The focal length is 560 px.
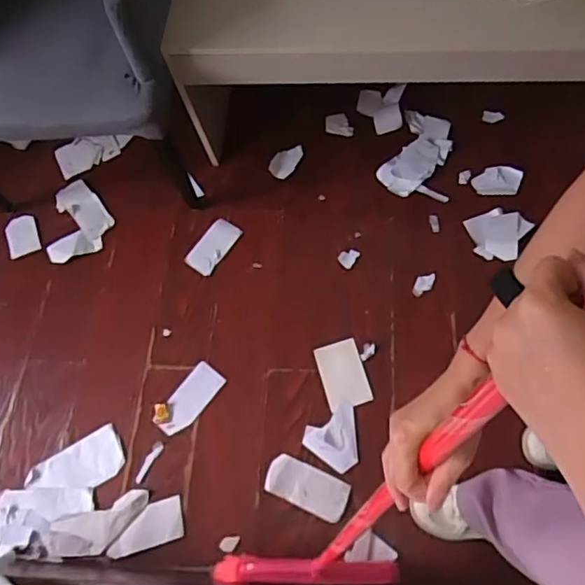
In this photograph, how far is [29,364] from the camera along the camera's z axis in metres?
1.466

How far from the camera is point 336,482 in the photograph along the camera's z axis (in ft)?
4.207

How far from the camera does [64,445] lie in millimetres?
1385

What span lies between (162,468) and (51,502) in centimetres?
24.1

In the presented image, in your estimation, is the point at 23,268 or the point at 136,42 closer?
the point at 136,42

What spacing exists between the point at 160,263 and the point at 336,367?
547 millimetres

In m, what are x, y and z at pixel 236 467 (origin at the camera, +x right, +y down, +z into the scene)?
(-0.116, 0.372, 1.339)

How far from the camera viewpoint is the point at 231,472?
4.385ft

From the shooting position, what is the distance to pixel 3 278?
1.547m

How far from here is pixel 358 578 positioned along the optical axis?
3.733 ft

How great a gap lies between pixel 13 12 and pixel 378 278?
1.172 metres

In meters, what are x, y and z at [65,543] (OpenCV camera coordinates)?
(-0.466, 0.505, 1.321)

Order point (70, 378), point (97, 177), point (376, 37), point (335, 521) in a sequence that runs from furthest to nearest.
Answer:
point (97, 177) → point (70, 378) → point (335, 521) → point (376, 37)

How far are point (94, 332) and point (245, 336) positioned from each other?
0.380m

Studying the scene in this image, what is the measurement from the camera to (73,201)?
1601 millimetres

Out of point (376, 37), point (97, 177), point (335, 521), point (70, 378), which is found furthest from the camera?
point (97, 177)

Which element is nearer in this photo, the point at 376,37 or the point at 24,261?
the point at 376,37

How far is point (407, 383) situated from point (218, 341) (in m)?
0.467

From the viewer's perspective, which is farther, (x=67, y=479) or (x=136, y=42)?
(x=67, y=479)

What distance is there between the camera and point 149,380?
4.651 feet

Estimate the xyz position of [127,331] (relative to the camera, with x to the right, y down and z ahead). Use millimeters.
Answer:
(-403, 83, 1464)

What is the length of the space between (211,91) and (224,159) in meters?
0.291

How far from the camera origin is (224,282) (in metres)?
1.486
